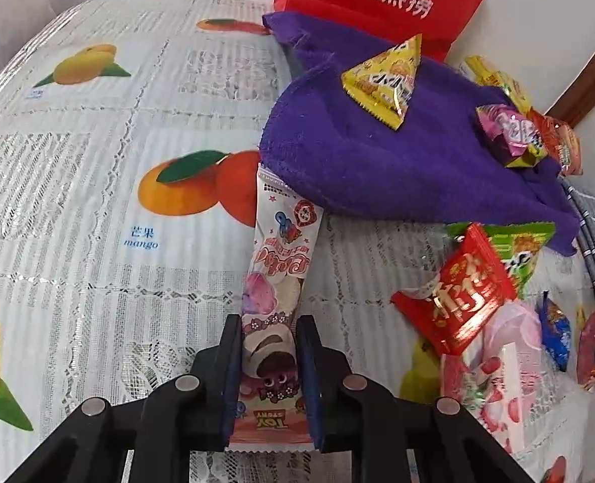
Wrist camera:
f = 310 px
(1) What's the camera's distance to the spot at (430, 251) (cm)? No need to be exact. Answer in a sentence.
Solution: The camera is separated from the spot at (430, 251) by 19 cm.
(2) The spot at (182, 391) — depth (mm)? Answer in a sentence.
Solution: From where the picture was taken, the spot at (182, 391) is about 69 mm away.
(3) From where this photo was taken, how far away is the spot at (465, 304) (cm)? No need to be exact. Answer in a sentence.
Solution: The spot at (465, 304) is at a depth of 15 cm.
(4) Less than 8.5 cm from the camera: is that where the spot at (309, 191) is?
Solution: No.
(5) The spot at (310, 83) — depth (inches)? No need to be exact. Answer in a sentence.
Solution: The camera sees the spot at (310, 83) at a depth of 6 in.
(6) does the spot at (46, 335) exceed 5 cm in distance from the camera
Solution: Yes.
